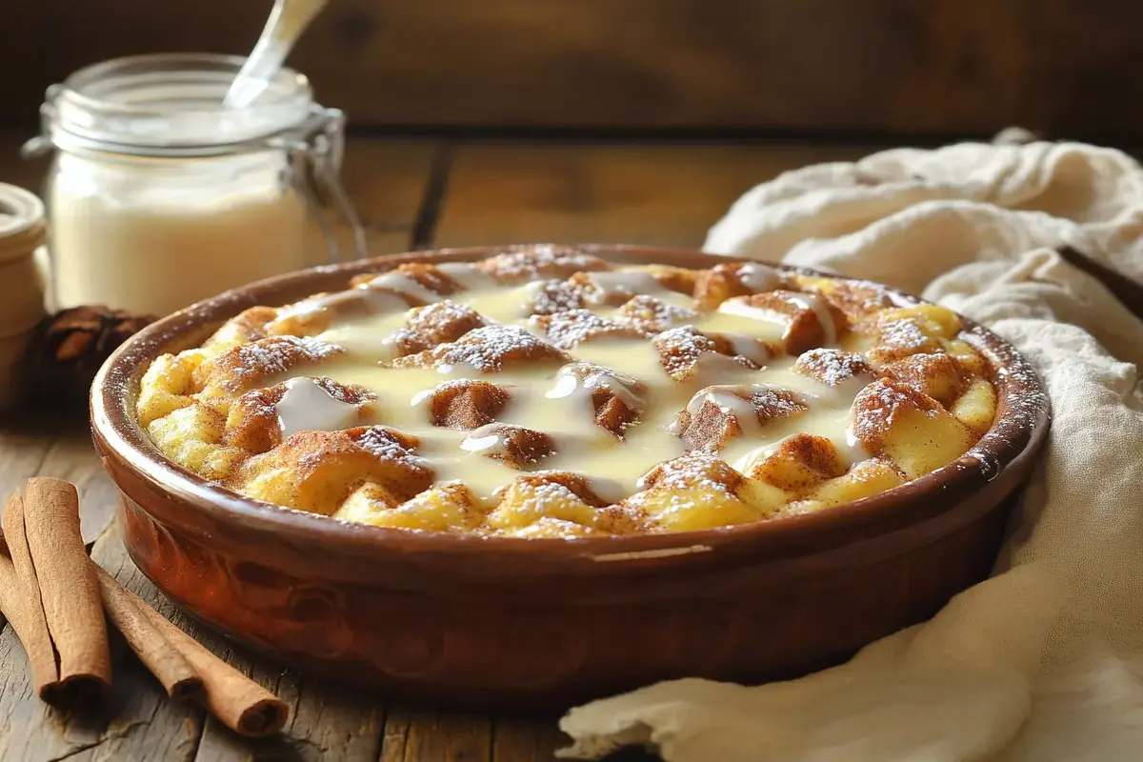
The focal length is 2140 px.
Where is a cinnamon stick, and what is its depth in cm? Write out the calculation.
Pixel: (67, 590)
Edge pixels: (44, 477), (90, 699)
Size in the image = sqrt((90 - 44)^2 + (699 - 477)^2) = 227 px
Actual size ≈ 6.3 cm
Depth = focal length * actual size / size in the image = 2140 * 6.3 / 227 = 59.4 cm
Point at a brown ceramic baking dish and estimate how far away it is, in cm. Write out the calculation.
Pixel: (551, 582)
Edge pixels: (126, 540), (983, 568)
Size in the image = sqrt((983 - 126)^2 + (568 - 540)^2) = 857 px
Actual size ≈ 22.5 cm
Depth = focal length * actual size / size in the image = 2140 * 22.5 / 857 = 56.2 cm
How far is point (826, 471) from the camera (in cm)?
59.4
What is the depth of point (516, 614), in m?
0.550
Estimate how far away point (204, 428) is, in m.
0.609
